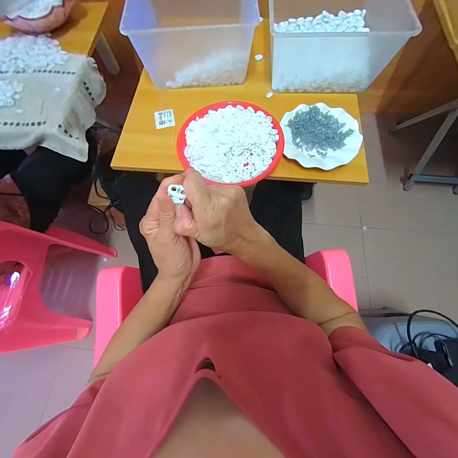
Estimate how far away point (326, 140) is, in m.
0.473
